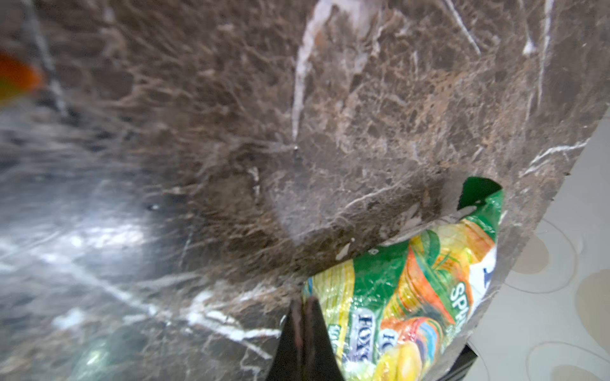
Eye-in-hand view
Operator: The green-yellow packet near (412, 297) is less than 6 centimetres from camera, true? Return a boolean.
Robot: False
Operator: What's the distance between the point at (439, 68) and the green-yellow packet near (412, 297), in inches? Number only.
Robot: 4
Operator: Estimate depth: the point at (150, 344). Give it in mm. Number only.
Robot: 91
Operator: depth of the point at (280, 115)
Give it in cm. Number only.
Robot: 8
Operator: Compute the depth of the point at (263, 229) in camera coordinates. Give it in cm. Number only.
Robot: 9
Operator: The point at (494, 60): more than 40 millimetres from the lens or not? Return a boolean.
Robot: True
